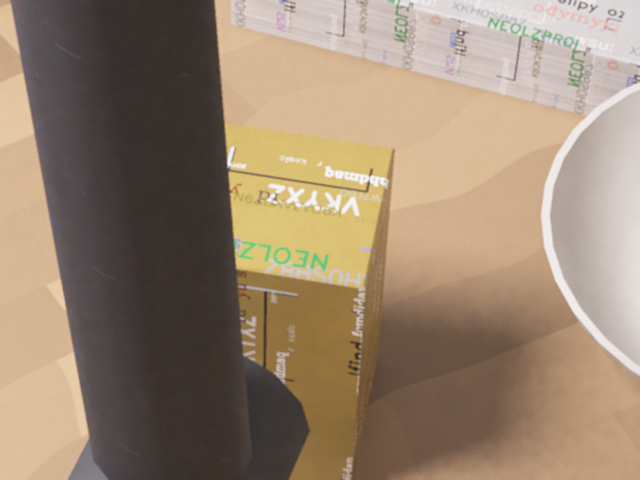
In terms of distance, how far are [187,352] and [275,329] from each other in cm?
14.0

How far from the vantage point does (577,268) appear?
31.47 inches

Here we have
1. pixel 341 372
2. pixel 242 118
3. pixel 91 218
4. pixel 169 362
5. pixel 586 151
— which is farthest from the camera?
pixel 242 118

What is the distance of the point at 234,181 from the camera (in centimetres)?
70.0

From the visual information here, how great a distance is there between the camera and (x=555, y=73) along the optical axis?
0.874m

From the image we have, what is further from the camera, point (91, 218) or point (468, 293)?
point (468, 293)

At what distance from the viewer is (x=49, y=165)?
51.6 centimetres

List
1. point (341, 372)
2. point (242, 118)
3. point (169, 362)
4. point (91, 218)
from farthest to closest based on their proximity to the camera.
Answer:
point (242, 118) > point (341, 372) > point (169, 362) > point (91, 218)

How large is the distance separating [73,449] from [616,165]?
0.785 feet

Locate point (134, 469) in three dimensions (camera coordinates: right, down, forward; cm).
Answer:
(-5.3, 6.5, 59.9)

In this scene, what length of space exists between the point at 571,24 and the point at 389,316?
0.150m

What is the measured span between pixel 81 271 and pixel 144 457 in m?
0.077

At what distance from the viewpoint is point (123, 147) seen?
0.496m

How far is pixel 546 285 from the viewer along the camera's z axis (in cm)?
82.9

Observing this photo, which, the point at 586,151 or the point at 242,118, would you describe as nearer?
the point at 586,151

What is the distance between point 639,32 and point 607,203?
8.3cm

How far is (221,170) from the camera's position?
0.527m

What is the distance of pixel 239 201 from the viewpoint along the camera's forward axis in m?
0.695

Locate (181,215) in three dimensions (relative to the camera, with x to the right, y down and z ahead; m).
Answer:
(-0.034, -0.006, 0.520)

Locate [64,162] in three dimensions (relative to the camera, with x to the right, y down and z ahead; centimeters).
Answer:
(-6.1, -1.9, 50.8)

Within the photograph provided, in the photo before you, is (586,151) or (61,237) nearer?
(61,237)

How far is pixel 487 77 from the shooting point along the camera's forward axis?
0.889 metres

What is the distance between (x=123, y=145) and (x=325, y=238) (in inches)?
7.76
